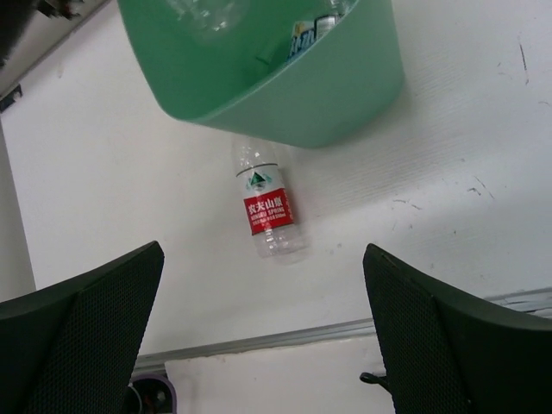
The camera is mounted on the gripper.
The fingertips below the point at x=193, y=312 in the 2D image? No.
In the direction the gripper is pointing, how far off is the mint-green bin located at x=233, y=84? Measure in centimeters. About 29.0 cm.
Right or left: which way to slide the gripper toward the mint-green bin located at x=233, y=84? Left.
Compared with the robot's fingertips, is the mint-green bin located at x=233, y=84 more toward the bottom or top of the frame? Top.
